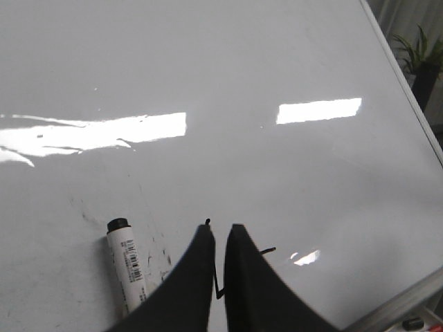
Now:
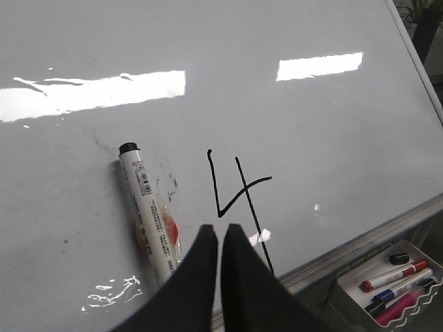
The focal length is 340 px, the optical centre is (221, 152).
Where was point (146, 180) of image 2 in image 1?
[135, 263]
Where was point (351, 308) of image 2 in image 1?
out of view
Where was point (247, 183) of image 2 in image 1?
hidden
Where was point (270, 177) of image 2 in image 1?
[274, 248]
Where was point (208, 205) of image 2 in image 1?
hidden
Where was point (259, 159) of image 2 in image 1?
[262, 227]
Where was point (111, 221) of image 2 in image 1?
[95, 310]
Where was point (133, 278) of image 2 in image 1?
out of view
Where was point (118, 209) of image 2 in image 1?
[103, 295]
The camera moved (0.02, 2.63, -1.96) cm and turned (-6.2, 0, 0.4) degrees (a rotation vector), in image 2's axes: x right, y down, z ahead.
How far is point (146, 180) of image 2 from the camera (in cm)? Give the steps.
Same point in image 1: (135, 263)
Lens distortion: small
Without the rotation = (135, 263) rotated by (6.2, 0, -0.4) degrees = (138, 224)
Shift in y = 224 - 180 = 44 px
Pixels from centre = 224 - 152 = 72 px
Depth = (focal length * move down - pixels from centre * move ahead) / shift = (340 * 2.63 - 72 * (-1.96)) / 44 = (894.2 - (-141.12)) / 44 = 1035.32 / 44 = 23.5 cm
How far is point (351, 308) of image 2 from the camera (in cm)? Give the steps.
Same point in image 1: out of view, so can't triangulate
Depth ≈ 49.1 cm
